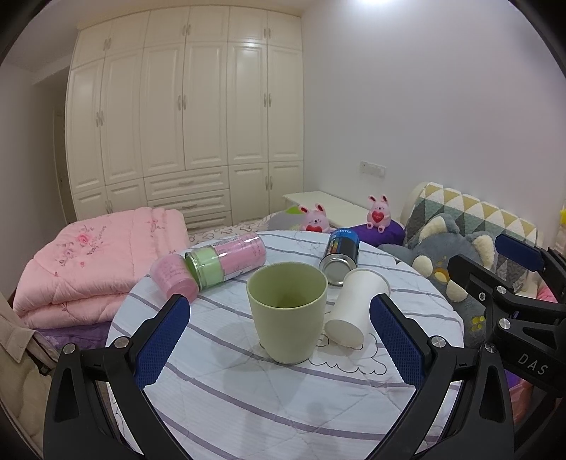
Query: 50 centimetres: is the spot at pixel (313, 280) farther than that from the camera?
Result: Nope.
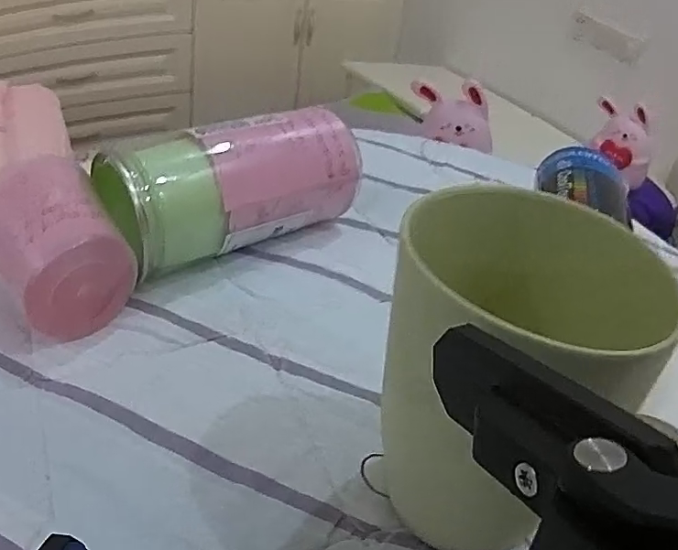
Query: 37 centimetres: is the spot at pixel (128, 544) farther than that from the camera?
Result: Nope.
